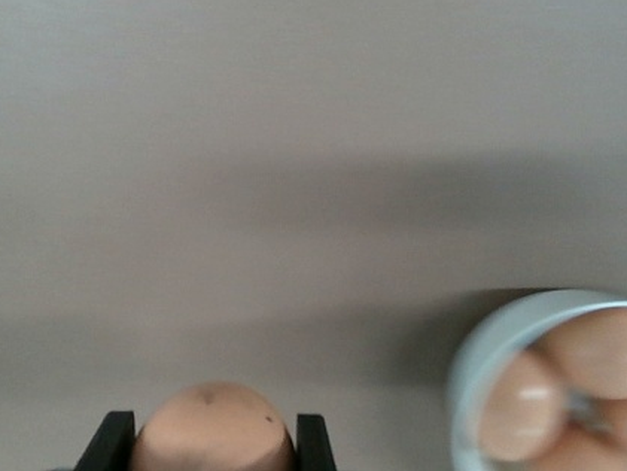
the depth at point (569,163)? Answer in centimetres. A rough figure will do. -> 27 cm
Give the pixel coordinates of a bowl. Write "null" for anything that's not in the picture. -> (587,416)
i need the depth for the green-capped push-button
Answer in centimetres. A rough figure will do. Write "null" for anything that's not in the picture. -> null
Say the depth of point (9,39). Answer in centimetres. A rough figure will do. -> 23 cm
